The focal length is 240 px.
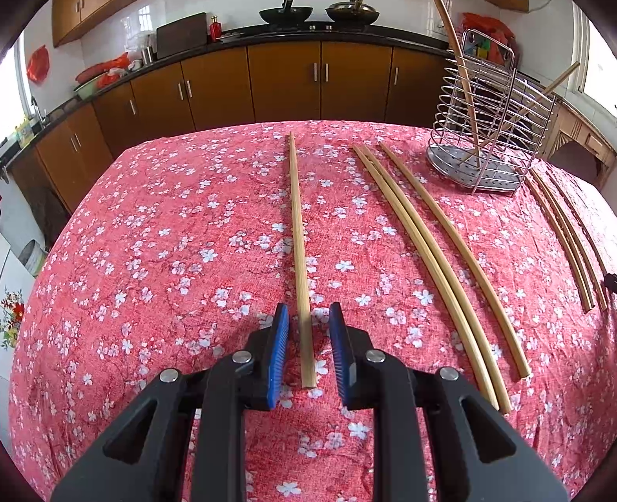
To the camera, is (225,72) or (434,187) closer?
(434,187)

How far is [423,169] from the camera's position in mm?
220

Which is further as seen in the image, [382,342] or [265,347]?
[382,342]

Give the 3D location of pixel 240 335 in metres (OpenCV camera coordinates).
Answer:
(-0.036, 0.045, 0.120)

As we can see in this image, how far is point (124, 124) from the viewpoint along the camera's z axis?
1.06 meters

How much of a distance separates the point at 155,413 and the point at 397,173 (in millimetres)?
243

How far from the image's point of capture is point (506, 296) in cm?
12.7

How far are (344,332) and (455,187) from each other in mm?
199

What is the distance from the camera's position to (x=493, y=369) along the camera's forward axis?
0.311 feet

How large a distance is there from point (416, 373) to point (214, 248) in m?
0.14

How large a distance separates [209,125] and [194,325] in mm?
1419

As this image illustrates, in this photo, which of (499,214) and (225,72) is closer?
(499,214)

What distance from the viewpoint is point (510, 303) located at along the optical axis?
12.4 cm

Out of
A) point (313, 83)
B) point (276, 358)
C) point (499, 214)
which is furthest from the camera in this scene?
point (313, 83)

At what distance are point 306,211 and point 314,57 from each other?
1.20 m

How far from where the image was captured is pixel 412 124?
47.88 inches

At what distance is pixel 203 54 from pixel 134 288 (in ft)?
4.33

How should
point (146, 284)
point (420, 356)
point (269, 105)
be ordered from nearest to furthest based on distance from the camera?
1. point (420, 356)
2. point (146, 284)
3. point (269, 105)

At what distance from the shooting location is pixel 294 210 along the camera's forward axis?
0.17 metres

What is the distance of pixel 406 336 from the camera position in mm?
117

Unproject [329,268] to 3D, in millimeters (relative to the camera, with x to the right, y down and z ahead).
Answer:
(13, 10, 147)

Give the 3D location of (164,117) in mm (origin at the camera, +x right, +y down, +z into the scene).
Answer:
(-863, -797, 1096)

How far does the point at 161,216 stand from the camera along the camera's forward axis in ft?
0.59
